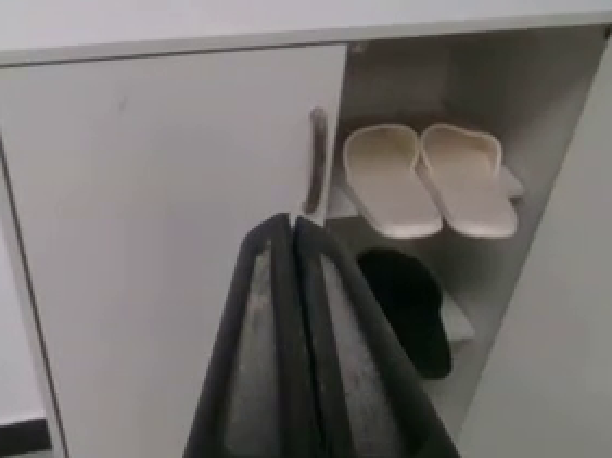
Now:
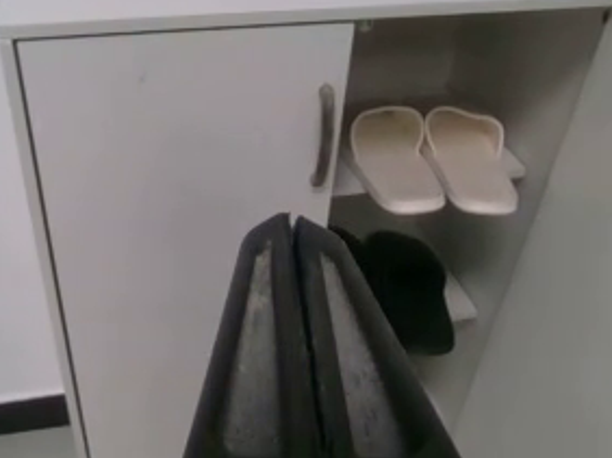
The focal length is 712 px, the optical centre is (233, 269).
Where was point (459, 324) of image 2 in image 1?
[456, 345]
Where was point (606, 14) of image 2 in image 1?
[608, 30]
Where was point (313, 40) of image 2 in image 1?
[304, 62]
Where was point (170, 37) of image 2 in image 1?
[151, 62]
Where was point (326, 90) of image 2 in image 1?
[318, 113]
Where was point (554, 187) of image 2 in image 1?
[555, 207]
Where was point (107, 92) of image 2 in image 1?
[85, 119]
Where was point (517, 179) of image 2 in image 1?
[516, 198]
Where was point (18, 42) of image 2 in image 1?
out of view
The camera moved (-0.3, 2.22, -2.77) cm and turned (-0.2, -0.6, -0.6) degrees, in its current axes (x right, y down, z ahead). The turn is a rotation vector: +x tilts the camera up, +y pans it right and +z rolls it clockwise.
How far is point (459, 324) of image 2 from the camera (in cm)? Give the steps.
Same point in image 1: (456, 345)
Lens distortion: small
Without the rotation = (456, 345) rotated by (0.2, 0.6, 0.6) degrees = (463, 345)
Parallax in y = 345 − 324 = 21 px
Pixels from centre = 345 − 269 = 76 px
Depth = (focal length × move down − pixels from centre × move ahead) / parallax = (712 × 2.22 − 76 × (-2.77)) / 21 = (1580.64 − (-210.52)) / 21 = 1791.16 / 21 = 85.3 cm
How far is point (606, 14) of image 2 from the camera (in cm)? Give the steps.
Same point in image 1: (608, 30)
Lens distortion: small
Without the rotation = (608, 30) rotated by (0.2, 0.6, 0.6) degrees = (621, 30)
Parallax in y = 30 − 14 = 16 px
Pixels from centre = 30 − 269 = -239 px
Depth = (focal length × move down − pixels from centre × move ahead) / parallax = (712 × 2.22 − (-239) × (-2.77)) / 16 = (1580.64 − 662.03) / 16 = 918.61 / 16 = 57.4 cm
